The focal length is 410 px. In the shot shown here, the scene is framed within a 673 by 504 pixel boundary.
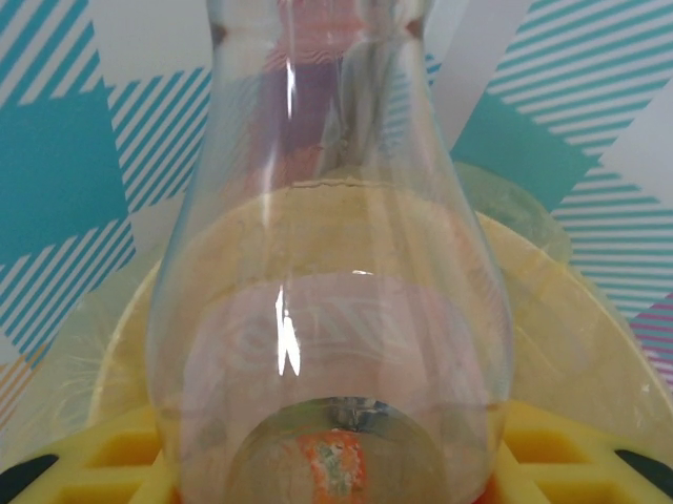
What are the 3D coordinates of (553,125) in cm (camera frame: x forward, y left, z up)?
(26.6, -14.5, 8.3)

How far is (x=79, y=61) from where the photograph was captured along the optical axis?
17.8cm

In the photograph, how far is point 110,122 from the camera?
0.207m

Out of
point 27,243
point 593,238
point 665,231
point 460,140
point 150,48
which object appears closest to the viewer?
point 150,48

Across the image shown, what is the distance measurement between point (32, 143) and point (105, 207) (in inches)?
2.35

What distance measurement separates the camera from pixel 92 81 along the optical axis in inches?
7.37

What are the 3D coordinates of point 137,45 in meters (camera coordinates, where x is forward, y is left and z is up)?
(0.191, 0.090, 0.097)

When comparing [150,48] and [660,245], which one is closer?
[150,48]

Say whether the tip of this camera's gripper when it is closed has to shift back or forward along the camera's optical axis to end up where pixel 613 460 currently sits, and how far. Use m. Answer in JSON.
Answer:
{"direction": "back", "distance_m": 0.033}

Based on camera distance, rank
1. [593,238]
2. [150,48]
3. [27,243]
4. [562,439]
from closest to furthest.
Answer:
[562,439], [150,48], [27,243], [593,238]

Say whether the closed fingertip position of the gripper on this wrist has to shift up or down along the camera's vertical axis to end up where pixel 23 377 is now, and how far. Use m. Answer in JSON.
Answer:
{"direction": "down", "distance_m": 0.052}

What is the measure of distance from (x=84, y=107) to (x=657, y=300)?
0.354m

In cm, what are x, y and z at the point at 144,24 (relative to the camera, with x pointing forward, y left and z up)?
(18.7, 8.5, 10.5)

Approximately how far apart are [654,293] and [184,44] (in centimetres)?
32.1

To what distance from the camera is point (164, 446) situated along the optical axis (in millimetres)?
68

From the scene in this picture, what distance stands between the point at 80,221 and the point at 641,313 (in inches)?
14.32

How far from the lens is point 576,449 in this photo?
63mm

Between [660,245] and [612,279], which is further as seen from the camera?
[612,279]

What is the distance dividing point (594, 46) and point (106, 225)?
0.305 meters

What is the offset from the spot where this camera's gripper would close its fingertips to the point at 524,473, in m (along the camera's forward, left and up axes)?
(-0.035, -0.026, 0.004)

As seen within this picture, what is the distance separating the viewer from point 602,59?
233 millimetres

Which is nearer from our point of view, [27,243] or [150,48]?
[150,48]

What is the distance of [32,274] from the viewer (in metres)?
0.234

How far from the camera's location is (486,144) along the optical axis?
0.995ft

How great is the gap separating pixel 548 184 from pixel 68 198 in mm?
299

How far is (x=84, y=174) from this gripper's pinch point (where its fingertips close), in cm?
19.6

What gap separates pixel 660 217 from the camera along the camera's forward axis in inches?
9.73
